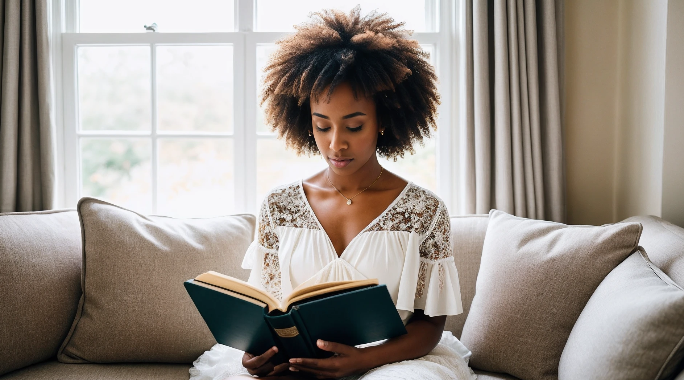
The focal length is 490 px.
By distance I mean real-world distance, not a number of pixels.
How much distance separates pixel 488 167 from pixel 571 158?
42 cm

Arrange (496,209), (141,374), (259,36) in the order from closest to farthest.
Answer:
(141,374), (496,209), (259,36)

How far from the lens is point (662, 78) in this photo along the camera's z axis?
5.93 feet

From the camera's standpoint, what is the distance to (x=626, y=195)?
208cm

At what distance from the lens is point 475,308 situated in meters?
1.57

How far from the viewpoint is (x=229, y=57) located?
2.27 metres

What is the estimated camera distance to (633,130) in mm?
2017

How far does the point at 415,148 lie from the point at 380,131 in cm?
94

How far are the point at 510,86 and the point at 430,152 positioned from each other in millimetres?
465

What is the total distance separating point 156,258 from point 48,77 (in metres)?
1.07

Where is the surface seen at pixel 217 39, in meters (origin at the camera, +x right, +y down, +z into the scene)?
(-0.57, -0.69, 2.23)

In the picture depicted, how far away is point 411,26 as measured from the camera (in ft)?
7.49

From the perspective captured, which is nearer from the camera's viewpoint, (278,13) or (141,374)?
(141,374)

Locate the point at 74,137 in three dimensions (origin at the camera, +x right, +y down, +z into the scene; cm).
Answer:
(-125, -25, 229)

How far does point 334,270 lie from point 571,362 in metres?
0.63

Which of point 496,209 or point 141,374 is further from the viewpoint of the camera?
point 496,209

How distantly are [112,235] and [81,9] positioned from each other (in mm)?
1262

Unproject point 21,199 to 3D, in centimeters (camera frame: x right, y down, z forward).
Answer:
(-137, 4, 210)

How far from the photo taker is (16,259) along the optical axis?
151 centimetres

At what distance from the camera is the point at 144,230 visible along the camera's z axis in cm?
170

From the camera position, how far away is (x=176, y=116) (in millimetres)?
2286

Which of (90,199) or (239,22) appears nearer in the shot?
(90,199)

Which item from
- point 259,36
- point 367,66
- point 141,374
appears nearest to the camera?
point 367,66
